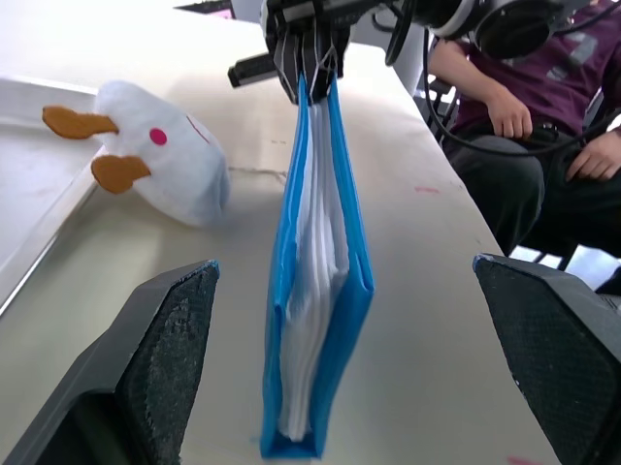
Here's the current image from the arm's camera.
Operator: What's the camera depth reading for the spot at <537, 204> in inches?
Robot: It's roughly 27.5 in from the lens.
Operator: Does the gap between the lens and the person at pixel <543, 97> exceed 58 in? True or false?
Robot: false
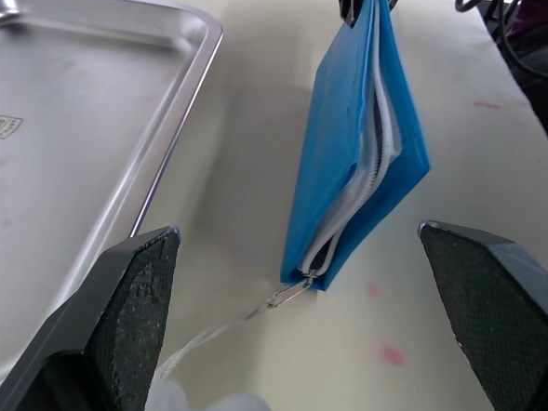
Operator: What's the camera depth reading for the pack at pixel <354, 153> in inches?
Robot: It's roughly 4.1 in from the lens.
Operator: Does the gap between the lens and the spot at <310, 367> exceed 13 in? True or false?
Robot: false
